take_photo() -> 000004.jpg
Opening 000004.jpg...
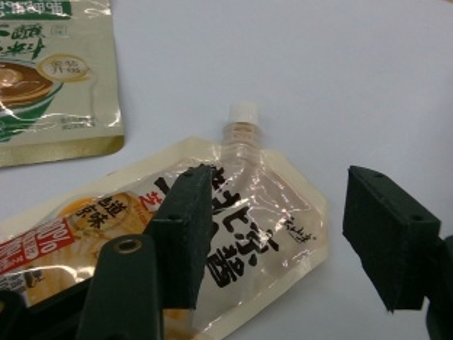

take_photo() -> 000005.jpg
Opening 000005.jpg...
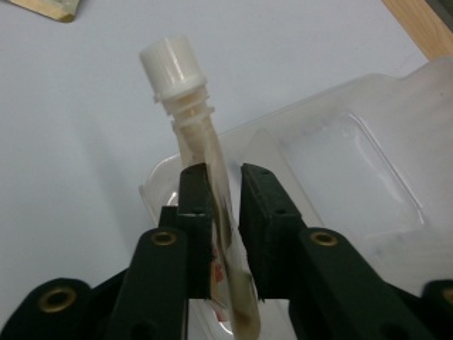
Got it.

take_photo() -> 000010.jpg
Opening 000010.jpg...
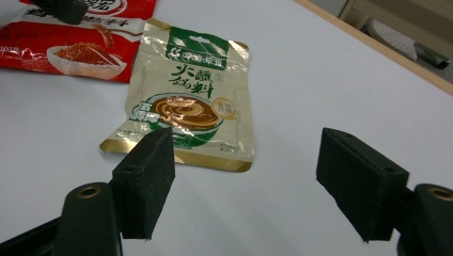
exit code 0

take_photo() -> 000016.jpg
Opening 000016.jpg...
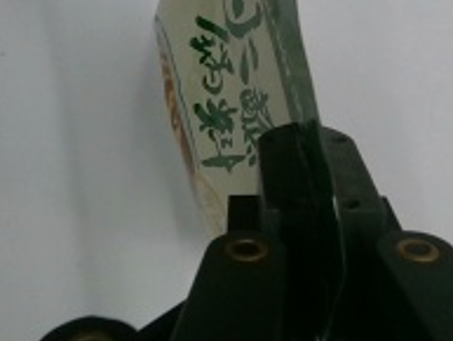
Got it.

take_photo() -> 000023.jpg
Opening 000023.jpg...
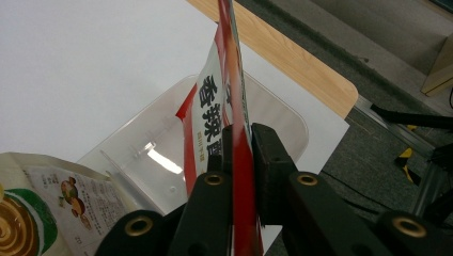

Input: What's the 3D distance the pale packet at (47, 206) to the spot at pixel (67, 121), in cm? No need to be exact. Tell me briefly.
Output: Roughly 18 cm in a straight line.
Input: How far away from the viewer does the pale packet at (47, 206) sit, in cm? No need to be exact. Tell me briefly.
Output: Maybe 12 cm.
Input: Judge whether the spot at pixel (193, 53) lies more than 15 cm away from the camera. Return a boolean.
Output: True
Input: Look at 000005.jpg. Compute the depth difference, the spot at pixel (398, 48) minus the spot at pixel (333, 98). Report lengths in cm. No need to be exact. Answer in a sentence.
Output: It's 6 cm deeper.
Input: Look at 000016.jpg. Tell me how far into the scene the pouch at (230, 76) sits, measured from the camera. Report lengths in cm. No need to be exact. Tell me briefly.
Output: Approximately 14 cm.
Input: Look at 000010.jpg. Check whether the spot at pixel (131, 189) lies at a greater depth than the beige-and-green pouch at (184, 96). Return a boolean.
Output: False
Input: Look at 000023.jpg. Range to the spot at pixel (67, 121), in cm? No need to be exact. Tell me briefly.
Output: 27 cm, roughly.
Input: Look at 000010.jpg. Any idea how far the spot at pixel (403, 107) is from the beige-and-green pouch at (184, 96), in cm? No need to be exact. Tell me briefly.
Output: approx 28 cm
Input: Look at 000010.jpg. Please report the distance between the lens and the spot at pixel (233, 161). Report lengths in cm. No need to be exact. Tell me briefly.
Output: Roughly 20 cm.
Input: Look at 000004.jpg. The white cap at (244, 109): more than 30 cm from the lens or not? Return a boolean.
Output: False
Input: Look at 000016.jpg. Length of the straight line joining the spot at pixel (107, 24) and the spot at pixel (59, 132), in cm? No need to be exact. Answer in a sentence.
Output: The distance is about 5 cm.
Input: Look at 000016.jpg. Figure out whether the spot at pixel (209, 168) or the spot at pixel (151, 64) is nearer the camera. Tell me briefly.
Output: Going with the spot at pixel (209, 168).
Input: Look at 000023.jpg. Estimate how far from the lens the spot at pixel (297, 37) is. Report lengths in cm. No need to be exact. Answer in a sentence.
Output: The camera is 126 cm from the spot at pixel (297, 37).
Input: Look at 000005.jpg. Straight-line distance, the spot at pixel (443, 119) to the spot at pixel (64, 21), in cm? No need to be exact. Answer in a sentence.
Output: That's roughly 33 cm.
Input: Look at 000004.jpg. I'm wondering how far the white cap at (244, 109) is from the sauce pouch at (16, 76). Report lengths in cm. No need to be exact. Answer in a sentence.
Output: They're about 13 cm apart.
